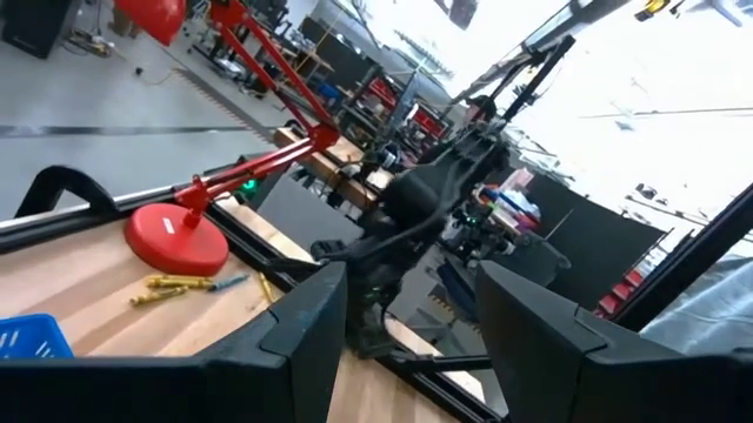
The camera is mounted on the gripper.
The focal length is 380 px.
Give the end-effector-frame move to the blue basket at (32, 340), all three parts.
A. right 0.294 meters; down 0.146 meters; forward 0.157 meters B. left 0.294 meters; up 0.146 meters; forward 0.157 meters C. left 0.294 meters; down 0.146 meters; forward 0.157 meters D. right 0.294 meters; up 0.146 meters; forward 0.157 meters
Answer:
C
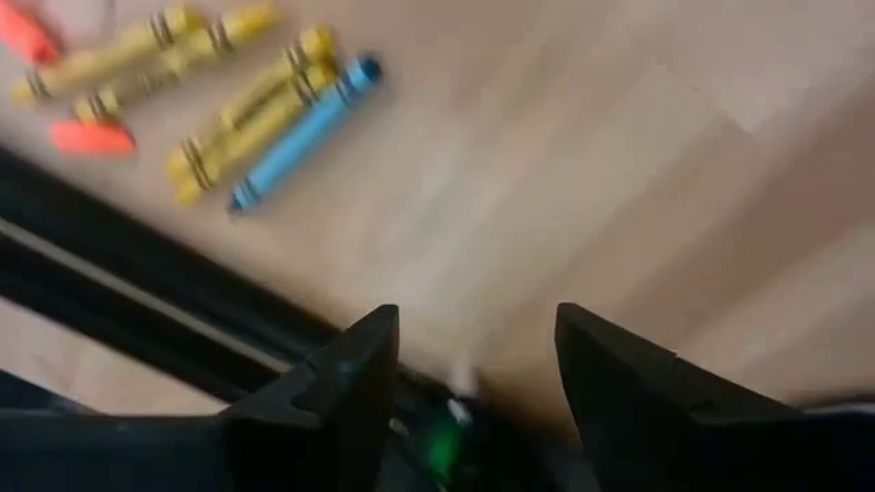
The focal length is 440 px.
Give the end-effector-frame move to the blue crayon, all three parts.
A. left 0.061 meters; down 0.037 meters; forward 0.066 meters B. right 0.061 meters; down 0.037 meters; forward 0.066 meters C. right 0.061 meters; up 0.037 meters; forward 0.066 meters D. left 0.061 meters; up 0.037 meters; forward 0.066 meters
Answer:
D
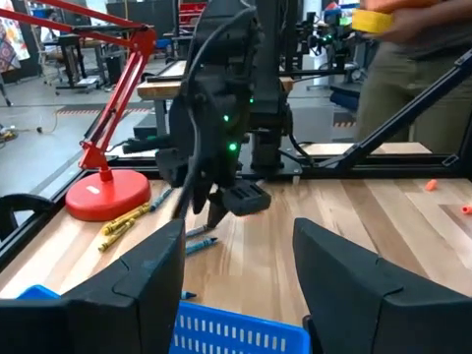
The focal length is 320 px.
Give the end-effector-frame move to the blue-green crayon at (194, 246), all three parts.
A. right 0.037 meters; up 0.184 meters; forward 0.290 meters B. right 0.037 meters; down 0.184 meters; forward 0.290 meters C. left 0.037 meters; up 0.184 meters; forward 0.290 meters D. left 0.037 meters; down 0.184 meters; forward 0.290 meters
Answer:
D
